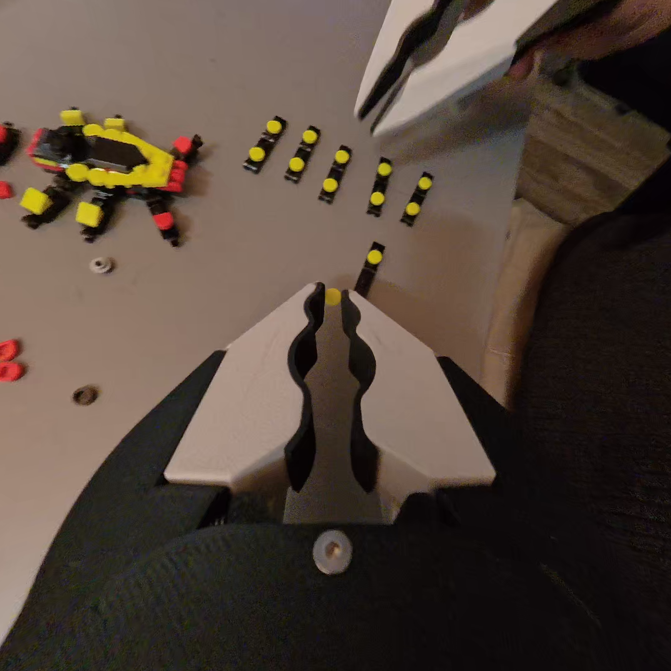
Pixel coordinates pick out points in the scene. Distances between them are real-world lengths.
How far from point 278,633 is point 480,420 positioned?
0.055 metres

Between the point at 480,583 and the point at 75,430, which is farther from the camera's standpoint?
the point at 75,430

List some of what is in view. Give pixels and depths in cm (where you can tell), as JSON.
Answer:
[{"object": "grey table", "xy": [241, 53], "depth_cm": 21.7}, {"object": "small yellow round stud", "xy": [333, 297]}]

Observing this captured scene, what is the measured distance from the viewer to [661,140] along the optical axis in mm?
1580

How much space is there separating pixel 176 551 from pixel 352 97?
0.272 metres

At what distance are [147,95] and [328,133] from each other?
0.108m

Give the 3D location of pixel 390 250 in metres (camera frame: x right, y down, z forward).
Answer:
(0.035, -0.053, 0.205)

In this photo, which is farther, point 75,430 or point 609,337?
point 609,337

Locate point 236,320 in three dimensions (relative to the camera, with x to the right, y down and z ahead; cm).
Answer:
(-5.0, -0.8, 17.1)

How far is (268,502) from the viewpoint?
71mm

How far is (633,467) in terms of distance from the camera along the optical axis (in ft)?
0.470

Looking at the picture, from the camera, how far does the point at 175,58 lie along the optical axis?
0.668 feet

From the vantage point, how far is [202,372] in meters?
0.090

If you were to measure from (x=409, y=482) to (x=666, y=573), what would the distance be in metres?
0.141

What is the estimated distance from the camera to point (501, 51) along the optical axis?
0.442 feet

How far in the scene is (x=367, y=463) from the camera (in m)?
0.075

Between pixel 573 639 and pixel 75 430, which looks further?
pixel 75 430

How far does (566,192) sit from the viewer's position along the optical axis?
51.49 inches
